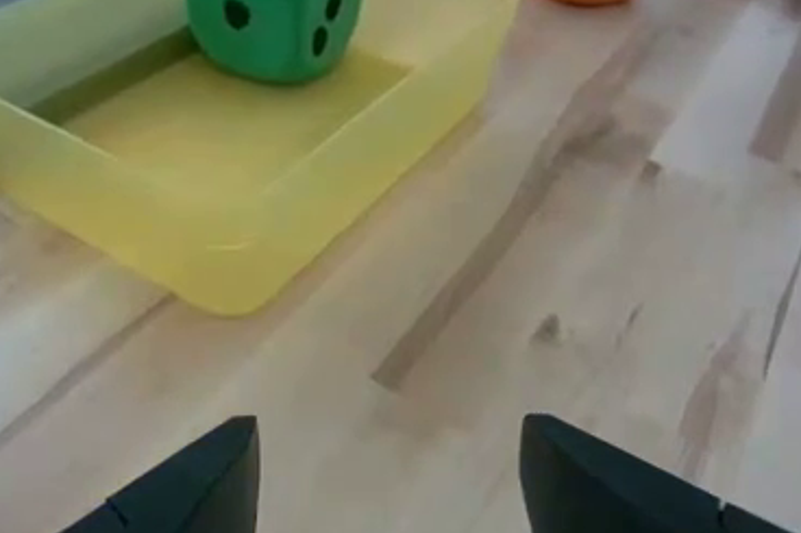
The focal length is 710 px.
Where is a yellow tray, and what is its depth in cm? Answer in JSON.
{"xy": [203, 170], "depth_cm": 36.2}
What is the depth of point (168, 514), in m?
0.071
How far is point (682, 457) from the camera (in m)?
0.258
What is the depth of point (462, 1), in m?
0.401
